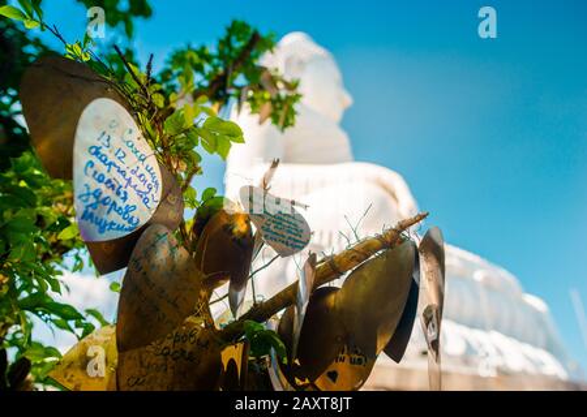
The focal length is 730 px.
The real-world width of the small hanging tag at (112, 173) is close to 6.1 cm.
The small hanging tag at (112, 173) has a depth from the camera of 51.7 cm.
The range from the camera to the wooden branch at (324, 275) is 57.1 cm.
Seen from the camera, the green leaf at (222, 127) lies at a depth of 62.4 cm.
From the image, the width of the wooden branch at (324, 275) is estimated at 1.6 cm.
